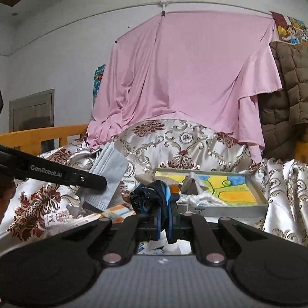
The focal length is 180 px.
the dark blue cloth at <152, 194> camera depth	0.14 m
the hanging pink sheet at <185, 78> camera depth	1.08 m
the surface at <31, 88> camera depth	1.50 m
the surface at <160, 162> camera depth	0.69 m
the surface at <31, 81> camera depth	1.48 m
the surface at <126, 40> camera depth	1.18 m
